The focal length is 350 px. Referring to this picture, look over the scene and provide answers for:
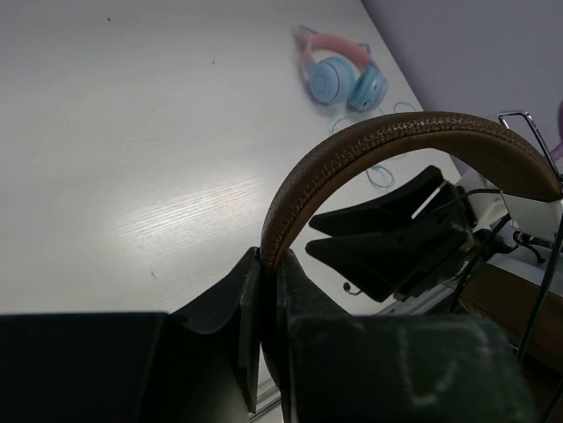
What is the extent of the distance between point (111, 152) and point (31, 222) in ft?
0.44

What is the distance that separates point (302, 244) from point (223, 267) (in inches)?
5.18

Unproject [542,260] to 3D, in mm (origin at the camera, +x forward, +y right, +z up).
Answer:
(166, 126, -21)

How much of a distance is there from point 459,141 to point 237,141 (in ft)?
1.55

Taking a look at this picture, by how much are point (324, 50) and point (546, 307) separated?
681 mm

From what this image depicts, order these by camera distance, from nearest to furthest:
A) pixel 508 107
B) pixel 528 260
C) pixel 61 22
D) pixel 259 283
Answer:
pixel 259 283, pixel 528 260, pixel 61 22, pixel 508 107

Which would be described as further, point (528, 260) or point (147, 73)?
point (147, 73)

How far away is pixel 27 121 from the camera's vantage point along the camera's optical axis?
1.473 feet

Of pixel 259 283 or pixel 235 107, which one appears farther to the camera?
pixel 235 107

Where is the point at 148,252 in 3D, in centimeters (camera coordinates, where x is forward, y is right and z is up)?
(45.3, -17.9, -4.7)

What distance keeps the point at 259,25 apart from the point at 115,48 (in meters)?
0.28

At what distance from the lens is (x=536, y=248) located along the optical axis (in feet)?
0.56

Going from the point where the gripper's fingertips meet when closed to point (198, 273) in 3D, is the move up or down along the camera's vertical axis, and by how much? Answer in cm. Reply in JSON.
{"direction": "down", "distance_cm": 6.2}

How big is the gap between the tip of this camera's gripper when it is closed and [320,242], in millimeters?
149

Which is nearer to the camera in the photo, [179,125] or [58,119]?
[58,119]

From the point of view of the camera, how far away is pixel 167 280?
1.479 ft

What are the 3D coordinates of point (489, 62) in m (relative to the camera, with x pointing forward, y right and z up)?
(0.665, 0.402, 0.301)

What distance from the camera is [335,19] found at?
0.78m

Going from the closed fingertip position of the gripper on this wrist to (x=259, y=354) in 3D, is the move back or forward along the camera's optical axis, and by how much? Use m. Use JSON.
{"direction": "back", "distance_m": 0.041}

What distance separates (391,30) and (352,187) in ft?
1.48

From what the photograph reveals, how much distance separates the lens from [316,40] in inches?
27.20

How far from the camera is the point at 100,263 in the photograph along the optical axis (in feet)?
1.40

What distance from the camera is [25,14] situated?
1.634 feet

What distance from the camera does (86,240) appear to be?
429 mm

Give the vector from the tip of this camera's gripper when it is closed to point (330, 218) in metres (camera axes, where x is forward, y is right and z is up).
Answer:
(0.172, 0.049, 0.014)

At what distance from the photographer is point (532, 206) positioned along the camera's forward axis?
150mm

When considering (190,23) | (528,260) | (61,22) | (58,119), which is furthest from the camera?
(190,23)
